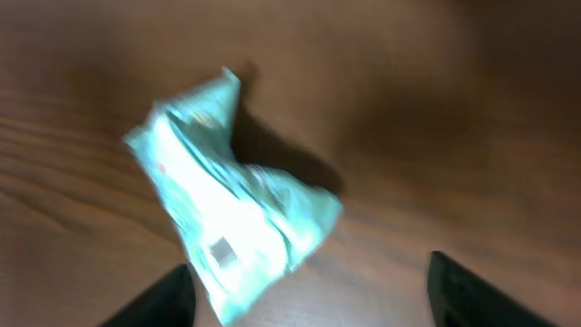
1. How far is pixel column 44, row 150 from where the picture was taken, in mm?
249
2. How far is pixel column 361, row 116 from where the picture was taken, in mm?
196
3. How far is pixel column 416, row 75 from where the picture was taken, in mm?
191
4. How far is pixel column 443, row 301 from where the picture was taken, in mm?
82
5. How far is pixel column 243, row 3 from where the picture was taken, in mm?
224
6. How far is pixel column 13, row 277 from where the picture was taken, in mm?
242
